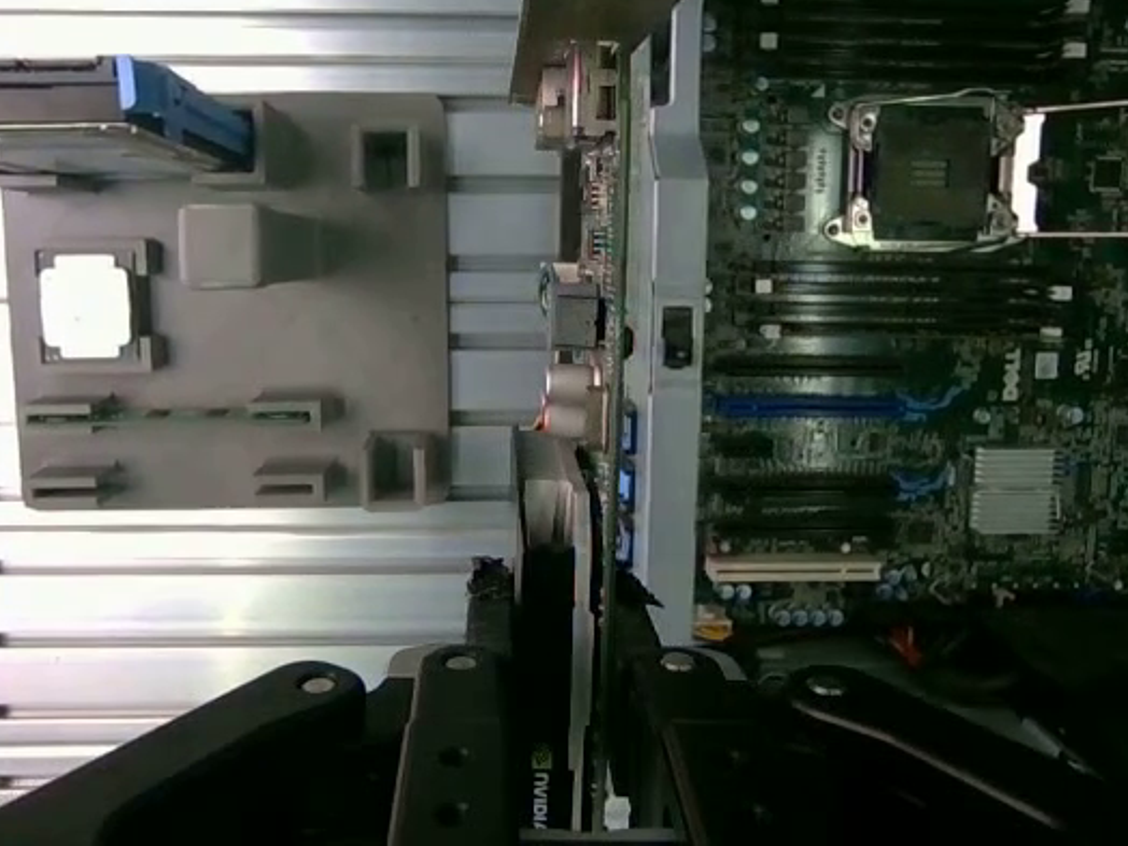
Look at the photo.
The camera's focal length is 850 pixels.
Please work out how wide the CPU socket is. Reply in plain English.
Approximately 8.2 cm.
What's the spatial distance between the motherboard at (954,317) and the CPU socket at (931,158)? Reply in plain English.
It comes to 8.0 cm.
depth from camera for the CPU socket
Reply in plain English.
About 41.2 cm.
